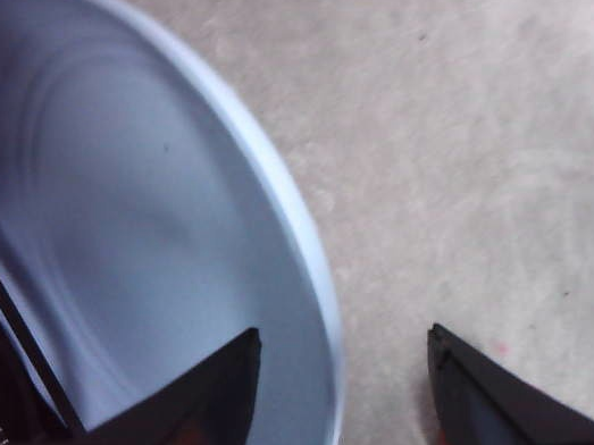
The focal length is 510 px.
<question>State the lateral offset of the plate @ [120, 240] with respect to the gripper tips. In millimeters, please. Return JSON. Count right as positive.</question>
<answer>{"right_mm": -87}</answer>
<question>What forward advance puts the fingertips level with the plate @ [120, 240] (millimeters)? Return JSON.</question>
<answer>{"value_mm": 81}</answer>
